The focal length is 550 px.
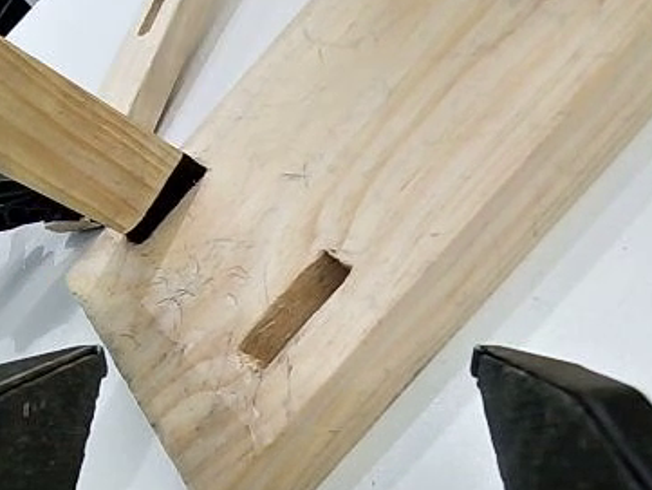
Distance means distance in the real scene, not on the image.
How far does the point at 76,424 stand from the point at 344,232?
0.09 meters

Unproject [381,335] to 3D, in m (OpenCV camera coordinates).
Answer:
(0.013, 0.022, 0.131)

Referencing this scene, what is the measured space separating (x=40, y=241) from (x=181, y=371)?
20.0 cm

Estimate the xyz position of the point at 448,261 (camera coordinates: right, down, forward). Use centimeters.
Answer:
(2.9, 0.4, 13.4)

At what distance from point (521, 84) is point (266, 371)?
9.7cm

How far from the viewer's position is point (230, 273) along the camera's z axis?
0.17 meters

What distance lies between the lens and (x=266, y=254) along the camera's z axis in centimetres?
16.2

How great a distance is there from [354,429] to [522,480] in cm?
6.0

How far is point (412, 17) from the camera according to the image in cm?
19.2

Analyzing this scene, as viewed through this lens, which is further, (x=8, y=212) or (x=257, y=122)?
(x=8, y=212)

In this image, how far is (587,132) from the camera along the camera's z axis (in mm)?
144

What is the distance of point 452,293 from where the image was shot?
0.14 metres

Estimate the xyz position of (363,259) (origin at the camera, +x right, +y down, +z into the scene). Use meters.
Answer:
(0.010, 0.004, 0.142)

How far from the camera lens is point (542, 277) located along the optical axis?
0.14m

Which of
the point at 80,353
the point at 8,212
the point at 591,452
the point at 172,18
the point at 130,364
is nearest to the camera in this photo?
the point at 591,452

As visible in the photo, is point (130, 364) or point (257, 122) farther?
point (257, 122)

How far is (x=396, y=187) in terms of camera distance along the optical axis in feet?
0.50

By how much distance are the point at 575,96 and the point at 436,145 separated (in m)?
0.03

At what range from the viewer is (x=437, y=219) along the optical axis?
13.8 centimetres

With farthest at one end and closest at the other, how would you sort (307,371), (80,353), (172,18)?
(172,18) > (307,371) > (80,353)

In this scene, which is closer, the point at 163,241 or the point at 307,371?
the point at 307,371

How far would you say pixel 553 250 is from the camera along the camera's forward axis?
14.4 cm

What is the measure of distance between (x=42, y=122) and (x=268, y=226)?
3.11 inches
